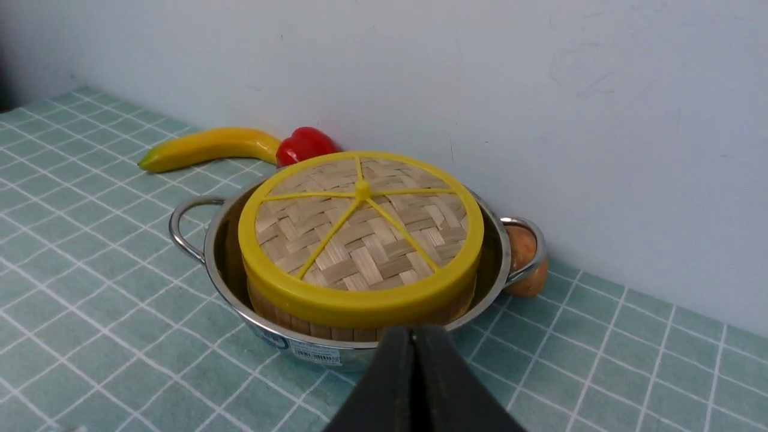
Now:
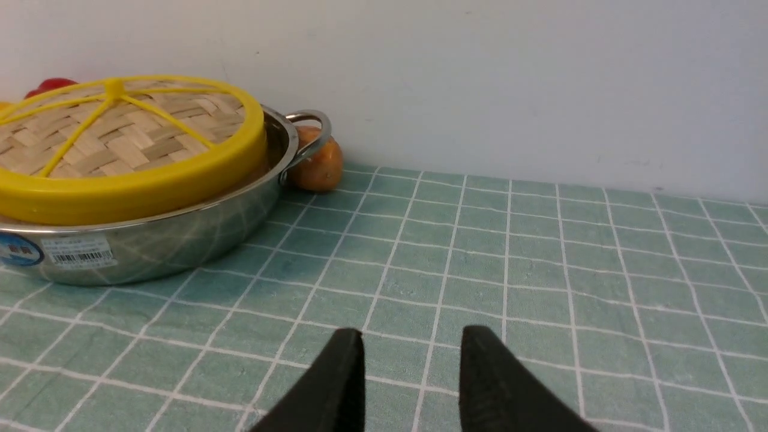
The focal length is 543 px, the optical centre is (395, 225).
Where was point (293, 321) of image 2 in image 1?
out of view
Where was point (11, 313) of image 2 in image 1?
[252, 377]
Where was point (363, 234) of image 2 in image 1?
[554, 363]
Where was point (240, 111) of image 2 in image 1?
[464, 222]
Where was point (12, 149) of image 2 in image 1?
[277, 238]
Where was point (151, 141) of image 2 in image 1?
[386, 257]
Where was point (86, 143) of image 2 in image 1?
[335, 248]
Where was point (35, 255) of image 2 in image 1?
[281, 344]
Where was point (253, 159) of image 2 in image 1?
[468, 280]
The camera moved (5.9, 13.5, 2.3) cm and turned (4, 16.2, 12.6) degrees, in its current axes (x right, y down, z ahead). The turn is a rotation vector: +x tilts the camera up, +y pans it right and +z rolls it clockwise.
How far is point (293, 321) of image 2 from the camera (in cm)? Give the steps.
Same point in image 1: out of view, so can't triangulate
Estimated depth ≈ 38.9 cm
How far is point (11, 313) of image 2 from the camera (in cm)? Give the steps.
Same point in image 1: (252, 377)
Lens distortion: small
With the camera's turn undone = (252, 377) rotated by (-4, -16.2, -12.6) degrees = (113, 490)
Parallax in y = 490 − 313 = 177 px
Pixels from centre = 490 − 225 = 265 px
Depth = (focal length × move down − pixels from centre × move ahead) / parallax = (543 × 13.5 − 265 × 2.3) / 177 = (7330.5 − 609.5) / 177 = 6721 / 177 = 38.0 cm
